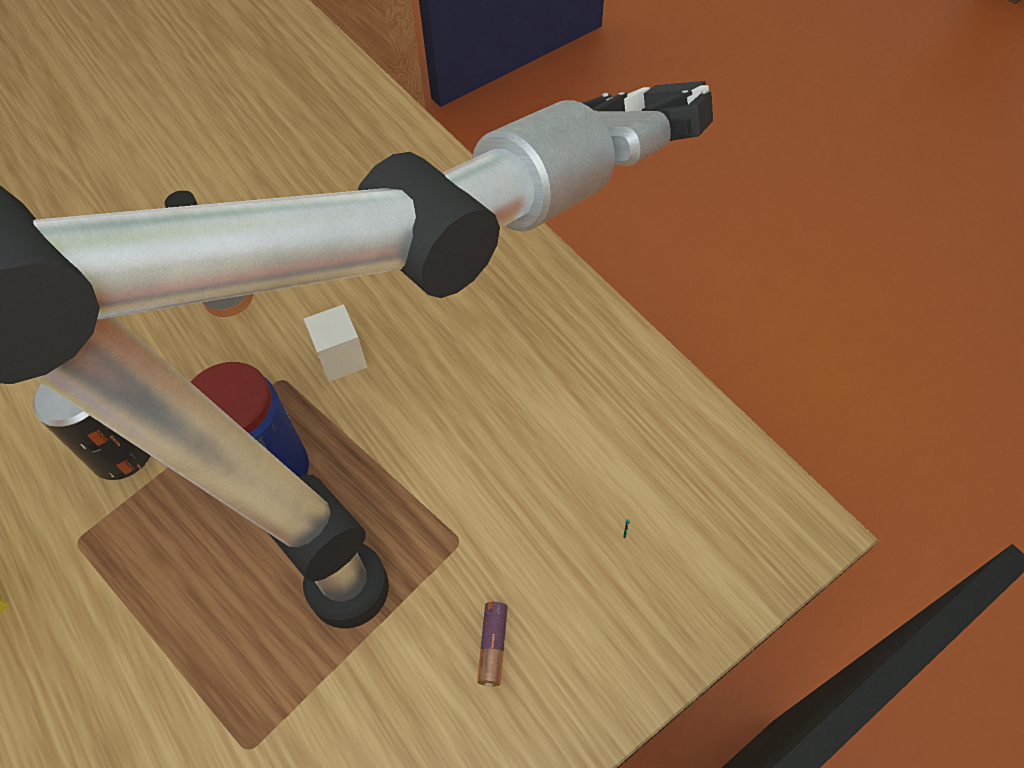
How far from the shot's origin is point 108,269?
0.333 m

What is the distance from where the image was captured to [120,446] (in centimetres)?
80.2

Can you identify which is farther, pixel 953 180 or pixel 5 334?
pixel 953 180

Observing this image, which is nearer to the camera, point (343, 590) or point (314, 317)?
point (343, 590)

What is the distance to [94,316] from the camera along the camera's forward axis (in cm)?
33.3

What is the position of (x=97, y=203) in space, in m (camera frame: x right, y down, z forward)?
(-0.534, -0.232, 1.055)

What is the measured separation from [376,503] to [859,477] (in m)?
1.069

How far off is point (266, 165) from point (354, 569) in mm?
619

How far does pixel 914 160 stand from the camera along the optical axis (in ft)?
6.505

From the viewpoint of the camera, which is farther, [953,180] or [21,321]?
[953,180]

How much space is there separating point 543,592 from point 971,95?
199.4 centimetres

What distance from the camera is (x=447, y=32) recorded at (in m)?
1.963

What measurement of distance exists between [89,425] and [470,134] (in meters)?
1.497

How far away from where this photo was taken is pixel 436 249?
16.78 inches

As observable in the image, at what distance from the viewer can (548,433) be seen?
33.91 inches

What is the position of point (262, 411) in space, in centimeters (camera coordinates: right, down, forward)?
(-21.7, 2.4, 71.3)

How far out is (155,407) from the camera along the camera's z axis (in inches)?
15.91
